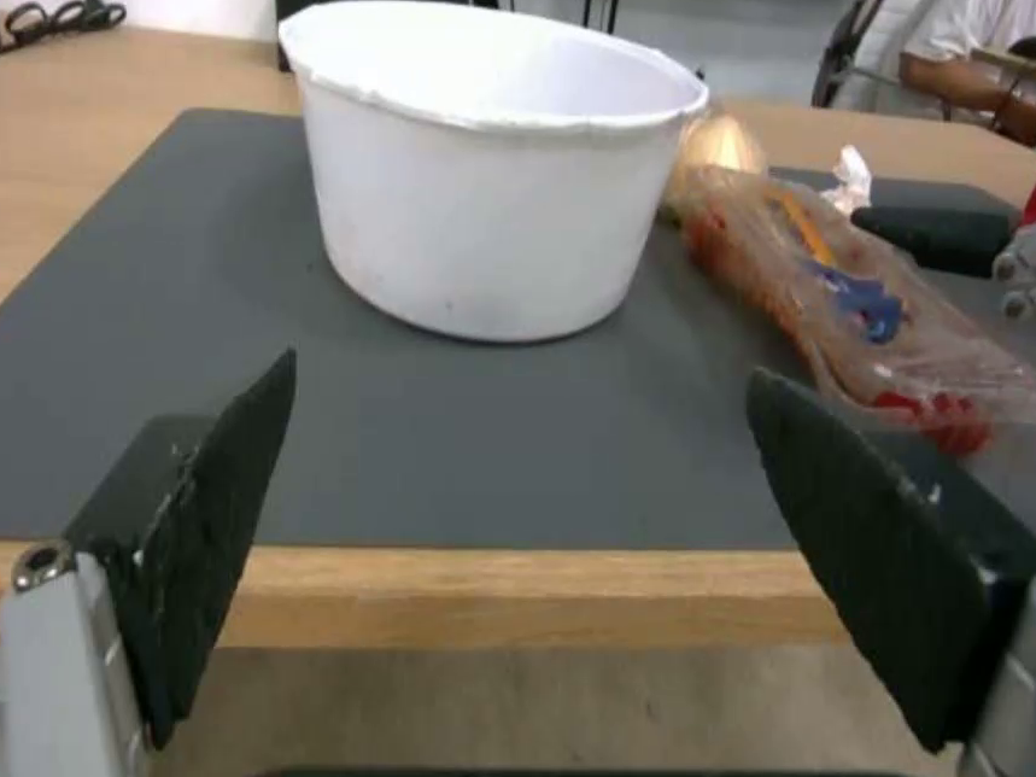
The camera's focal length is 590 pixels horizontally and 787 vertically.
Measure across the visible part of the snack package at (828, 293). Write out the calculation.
Physical size ≈ 21.8 cm
Edges: (691, 170), (989, 437)
Size in the image = sqrt((989 - 691)^2 + (437 - 170)^2) = 400 px
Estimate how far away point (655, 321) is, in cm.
34.4
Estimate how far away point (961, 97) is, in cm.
154.6
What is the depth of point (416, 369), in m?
0.286
